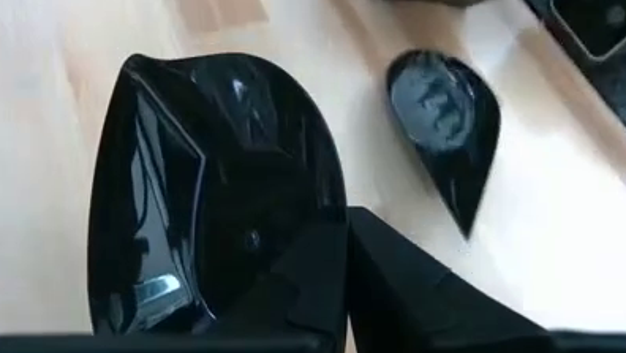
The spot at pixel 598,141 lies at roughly 23.9 cm from the camera.
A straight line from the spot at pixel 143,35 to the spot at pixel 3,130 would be 6.7 cm long.
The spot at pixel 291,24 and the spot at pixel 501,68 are 10.5 cm apart.
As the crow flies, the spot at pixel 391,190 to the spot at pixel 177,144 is 10.2 cm.
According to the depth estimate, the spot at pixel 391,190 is 20.4 cm from the camera.
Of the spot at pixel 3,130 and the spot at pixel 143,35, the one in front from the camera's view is the spot at pixel 3,130.
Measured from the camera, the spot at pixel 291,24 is 23.4 cm away.
